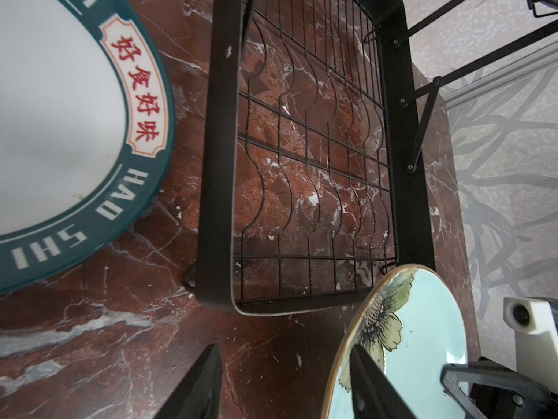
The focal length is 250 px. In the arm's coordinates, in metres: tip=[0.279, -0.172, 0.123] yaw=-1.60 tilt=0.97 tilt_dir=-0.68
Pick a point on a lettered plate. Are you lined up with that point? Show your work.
Lettered plate: pixel (57, 120)
Going straight down, the gripper lands at: (186, 325)
Offset right in the picture ≈ -0.086 m
Offset up in the picture ≈ 0.113 m
Picture right, in the arm's axes = (cos(yaw), sin(yaw)) = (cos(-1.60), sin(-1.60)) = (-0.029, -1.000)
Picture up, in the arm's axes = (-sin(yaw), cos(yaw)) = (1.000, -0.029)
Move = offset right × picture right + offset up × picture up = -0.086 × (-0.029, -1.000) + 0.113 × (1.000, -0.029) = (0.115, 0.083) m
Goal = tip + move = (0.279, -0.172) + (0.115, 0.083) = (0.394, -0.089) m
Distance to move = √(0.115² + 0.083²) = 0.142 m
Lined up (within 0.02 m)? 0.142 ≥ 0.02, so no
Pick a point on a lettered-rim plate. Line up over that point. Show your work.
Lettered-rim plate: pixel (8, 257)
Going straight down, the gripper lands at: (186, 325)
Offset right in the picture ≈ -0.091 m
Offset up in the picture ≈ 0.038 m
Picture right, in the arm's axes = (cos(yaw), sin(yaw)) = (cos(-1.60), sin(-1.60)) = (-0.029, -1.000)
Picture up, in the arm's axes = (-sin(yaw), cos(yaw)) = (1.000, -0.029)
Move = offset right × picture right + offset up × picture up = -0.091 × (-0.029, -1.000) + 0.038 × (1.000, -0.029) = (0.041, 0.090) m
Goal = tip + move = (0.279, -0.172) + (0.041, 0.090) = (0.320, -0.082) m
Distance to move = √(0.041² + 0.090²) = 0.099 m
Lined up already (within 0.02 m)? 0.099 ≥ 0.02, so no
